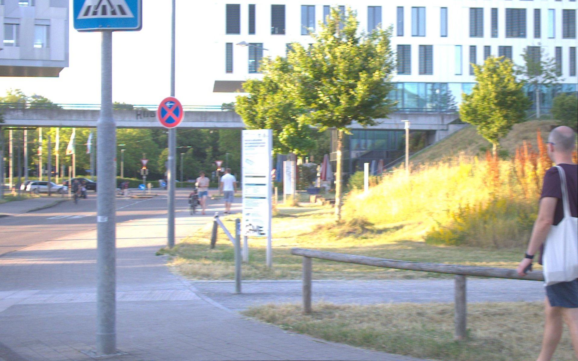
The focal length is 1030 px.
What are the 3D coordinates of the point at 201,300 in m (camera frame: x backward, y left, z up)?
(-12.42, 1.03, -1.48)

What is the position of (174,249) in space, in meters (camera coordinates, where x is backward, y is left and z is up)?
(-20.91, 2.28, -1.46)

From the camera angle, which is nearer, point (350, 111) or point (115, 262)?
point (115, 262)

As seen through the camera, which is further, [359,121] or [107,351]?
[359,121]

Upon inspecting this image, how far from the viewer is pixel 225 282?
566 inches

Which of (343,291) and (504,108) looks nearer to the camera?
(343,291)

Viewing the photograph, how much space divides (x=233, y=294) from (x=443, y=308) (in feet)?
9.83

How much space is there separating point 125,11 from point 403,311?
4.73m

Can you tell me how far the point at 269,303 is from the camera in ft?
40.5

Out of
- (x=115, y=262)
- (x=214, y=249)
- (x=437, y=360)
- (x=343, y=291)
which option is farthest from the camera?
(x=214, y=249)

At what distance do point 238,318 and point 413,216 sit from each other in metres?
16.1

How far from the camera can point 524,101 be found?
38.1 meters

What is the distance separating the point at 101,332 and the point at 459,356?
385cm

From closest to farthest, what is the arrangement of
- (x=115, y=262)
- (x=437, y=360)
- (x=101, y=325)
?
(x=437, y=360) → (x=101, y=325) → (x=115, y=262)

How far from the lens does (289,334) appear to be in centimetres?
998

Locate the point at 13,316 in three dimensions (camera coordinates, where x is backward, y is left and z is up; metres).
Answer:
(-11.70, 3.10, -1.57)

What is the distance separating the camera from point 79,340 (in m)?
9.84

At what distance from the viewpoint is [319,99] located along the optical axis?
79.1 ft

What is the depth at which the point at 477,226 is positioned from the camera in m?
20.3

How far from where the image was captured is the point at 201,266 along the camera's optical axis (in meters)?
16.4

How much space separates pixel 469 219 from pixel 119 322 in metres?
11.3

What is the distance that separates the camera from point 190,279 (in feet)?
47.9

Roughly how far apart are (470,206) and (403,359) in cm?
1363
